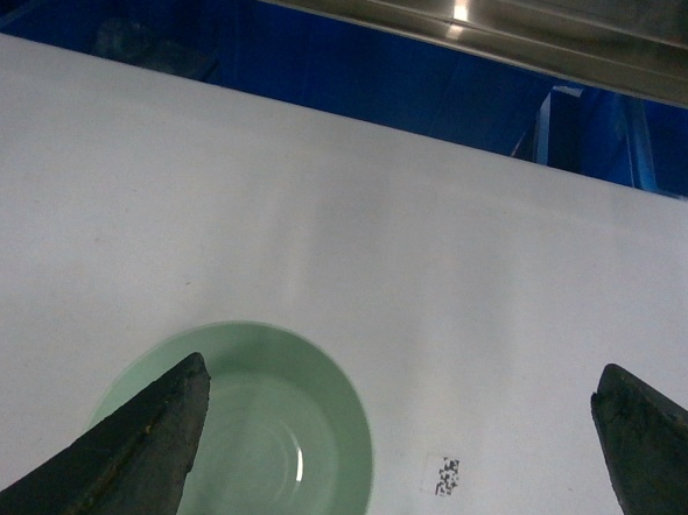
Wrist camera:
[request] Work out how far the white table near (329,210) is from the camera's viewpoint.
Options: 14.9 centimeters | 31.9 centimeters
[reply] 31.9 centimeters
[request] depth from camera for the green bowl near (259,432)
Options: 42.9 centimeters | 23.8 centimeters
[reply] 23.8 centimeters
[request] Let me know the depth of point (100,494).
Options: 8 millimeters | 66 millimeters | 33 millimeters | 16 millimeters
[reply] 66 millimeters
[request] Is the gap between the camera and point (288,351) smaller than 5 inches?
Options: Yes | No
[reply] No
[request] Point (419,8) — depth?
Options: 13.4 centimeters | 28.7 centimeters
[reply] 28.7 centimeters
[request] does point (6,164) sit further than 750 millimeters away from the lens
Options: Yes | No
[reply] No
